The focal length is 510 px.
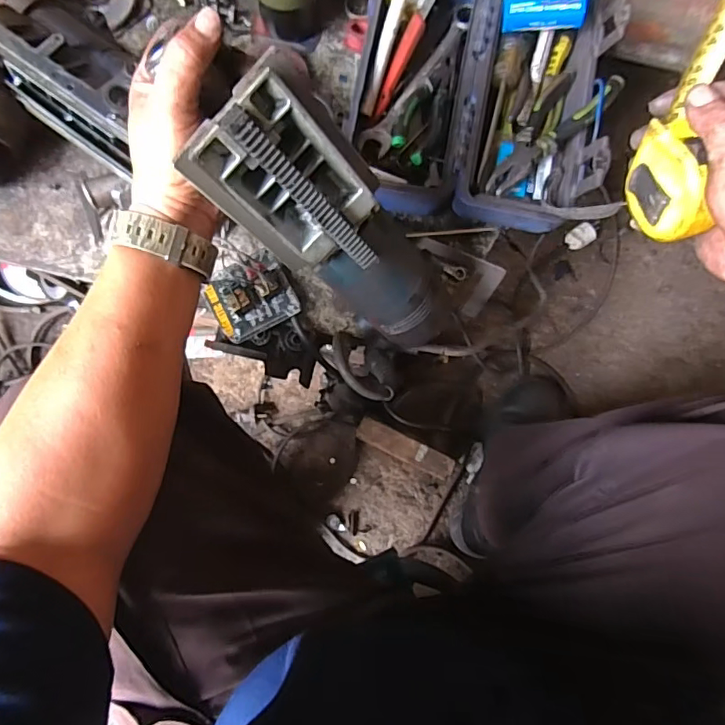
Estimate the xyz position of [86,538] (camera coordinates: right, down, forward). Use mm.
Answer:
(-158, 101, 283)

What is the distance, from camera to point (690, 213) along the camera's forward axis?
0.353 meters

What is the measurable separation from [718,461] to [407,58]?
478 millimetres

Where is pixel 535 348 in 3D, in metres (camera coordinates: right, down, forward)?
(0.292, -0.024, 0.869)

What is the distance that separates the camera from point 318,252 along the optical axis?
1.227 feet

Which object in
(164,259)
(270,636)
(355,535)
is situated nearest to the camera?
(164,259)

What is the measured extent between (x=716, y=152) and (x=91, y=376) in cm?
40.9

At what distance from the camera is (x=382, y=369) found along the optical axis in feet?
1.661

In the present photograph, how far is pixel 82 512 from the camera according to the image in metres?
0.283

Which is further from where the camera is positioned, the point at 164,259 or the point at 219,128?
the point at 164,259

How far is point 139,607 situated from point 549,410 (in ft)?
2.117

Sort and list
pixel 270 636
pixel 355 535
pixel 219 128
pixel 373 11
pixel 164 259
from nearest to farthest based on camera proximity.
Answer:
pixel 219 128
pixel 164 259
pixel 270 636
pixel 373 11
pixel 355 535

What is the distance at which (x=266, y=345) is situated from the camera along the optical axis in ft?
1.837

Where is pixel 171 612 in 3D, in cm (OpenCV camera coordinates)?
(-14.0, 18.3, 36.5)

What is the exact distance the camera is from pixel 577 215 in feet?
1.575

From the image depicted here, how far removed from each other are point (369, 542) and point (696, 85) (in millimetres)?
693

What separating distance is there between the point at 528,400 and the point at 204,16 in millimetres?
679

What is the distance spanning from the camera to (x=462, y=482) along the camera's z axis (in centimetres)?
82.8

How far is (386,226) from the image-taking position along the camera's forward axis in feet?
1.344

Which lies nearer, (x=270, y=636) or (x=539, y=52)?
(x=270, y=636)

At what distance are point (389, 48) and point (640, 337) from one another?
629mm

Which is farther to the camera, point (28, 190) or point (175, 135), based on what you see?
point (28, 190)

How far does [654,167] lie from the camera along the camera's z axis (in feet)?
1.201
